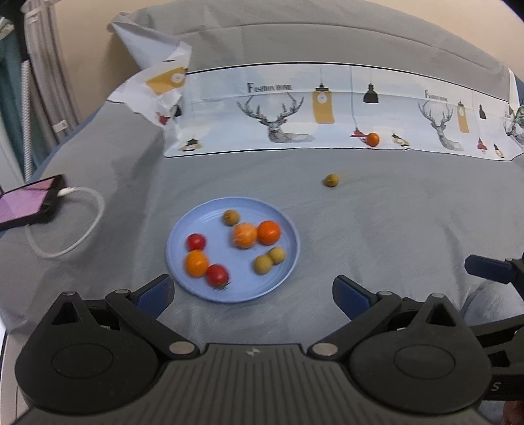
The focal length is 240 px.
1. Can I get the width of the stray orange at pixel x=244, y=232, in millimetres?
It measures about 36 mm.
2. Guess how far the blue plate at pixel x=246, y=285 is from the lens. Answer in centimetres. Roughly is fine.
It's about 32 cm away.
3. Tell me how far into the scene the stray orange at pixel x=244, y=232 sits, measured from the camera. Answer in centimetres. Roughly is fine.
It's 36 cm away.
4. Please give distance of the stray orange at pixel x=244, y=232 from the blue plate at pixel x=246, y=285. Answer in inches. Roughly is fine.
Somewhere around 3 in.
